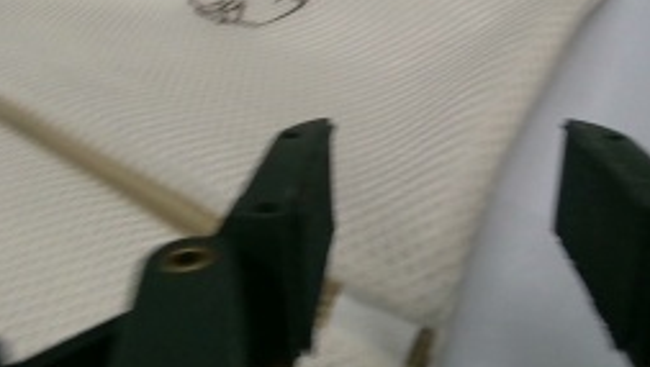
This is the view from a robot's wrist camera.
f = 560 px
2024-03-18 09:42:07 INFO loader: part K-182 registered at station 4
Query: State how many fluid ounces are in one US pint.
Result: 16 fluid ounces
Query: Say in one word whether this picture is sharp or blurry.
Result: Blurry
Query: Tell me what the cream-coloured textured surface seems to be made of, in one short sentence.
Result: It seems to be made of woven or ribbed fabric.
Query: How far away does the point at <235, 314> sit from the point where this was shot? In centimeters, please.
Result: 6.3
Query: Which has the larger depth value, the point at <527, 221> or the point at pixel <242, 93>?
Result: point at pixel <242, 93>
Query: How far off is the point at <242, 216> from whoever took this picture? In centimeters, please.
Result: 7.6
Query: How far from the camera would you say the point at <281, 342> is? In centimeters, please.
Result: 8.0
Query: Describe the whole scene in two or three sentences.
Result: Two dark gripper fingers reach into view above a cream-coloured textured fabric with a tan strip running across it. A thin, dark, tangled line shows near the top edge, and a small white patch lies near the bottom. A smooth, pale greyish surface is visible on the right.
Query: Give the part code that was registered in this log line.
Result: K-182
